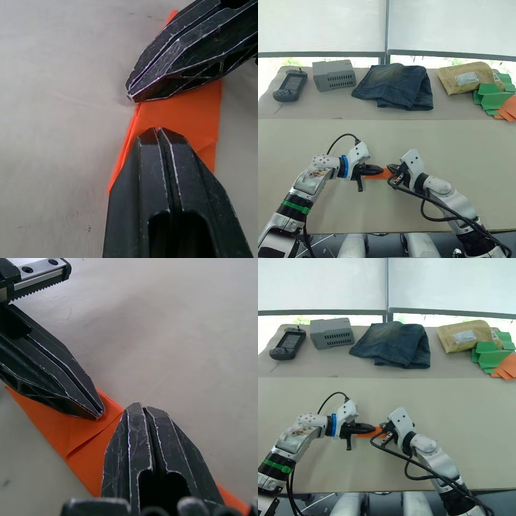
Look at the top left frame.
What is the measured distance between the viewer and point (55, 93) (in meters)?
0.121

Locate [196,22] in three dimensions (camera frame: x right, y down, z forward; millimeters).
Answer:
(28, -44, 103)

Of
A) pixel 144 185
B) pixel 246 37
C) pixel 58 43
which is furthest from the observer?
pixel 58 43

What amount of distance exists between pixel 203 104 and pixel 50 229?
3.27 inches

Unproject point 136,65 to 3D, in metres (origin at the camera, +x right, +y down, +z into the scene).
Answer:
(0.003, -0.029, 0.114)

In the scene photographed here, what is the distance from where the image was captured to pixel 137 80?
0.362ft

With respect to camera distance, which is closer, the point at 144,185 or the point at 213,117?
the point at 144,185

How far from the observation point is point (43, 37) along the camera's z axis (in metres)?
0.143

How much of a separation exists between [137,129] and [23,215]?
5.4 centimetres

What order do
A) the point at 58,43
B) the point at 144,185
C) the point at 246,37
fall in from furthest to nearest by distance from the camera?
the point at 58,43
the point at 246,37
the point at 144,185

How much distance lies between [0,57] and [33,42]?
19 mm

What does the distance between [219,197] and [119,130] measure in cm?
6.0

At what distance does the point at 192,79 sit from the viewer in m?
0.109

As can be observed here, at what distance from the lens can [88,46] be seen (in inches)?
5.59

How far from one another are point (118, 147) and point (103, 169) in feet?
0.039

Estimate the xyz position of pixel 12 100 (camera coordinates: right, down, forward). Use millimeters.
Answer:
(-53, -13, 117)

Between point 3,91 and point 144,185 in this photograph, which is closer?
point 144,185

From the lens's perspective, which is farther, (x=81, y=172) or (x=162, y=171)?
(x=81, y=172)

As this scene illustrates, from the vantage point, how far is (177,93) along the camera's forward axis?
0.117 meters

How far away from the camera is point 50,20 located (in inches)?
6.00

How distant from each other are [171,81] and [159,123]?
0.061 ft

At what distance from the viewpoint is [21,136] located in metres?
0.107

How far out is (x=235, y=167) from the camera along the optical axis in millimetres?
111
